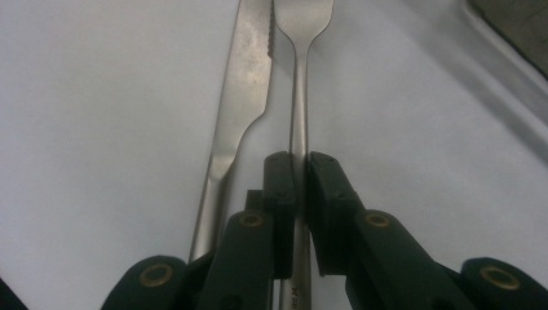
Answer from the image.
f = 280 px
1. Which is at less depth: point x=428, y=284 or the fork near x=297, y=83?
point x=428, y=284
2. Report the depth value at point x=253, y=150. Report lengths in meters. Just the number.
0.130
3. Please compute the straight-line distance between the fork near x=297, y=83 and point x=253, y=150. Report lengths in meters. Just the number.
0.044
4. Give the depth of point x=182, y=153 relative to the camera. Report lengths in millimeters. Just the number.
132
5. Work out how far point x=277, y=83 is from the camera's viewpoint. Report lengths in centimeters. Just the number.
13.1
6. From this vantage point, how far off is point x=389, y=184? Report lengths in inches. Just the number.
5.0
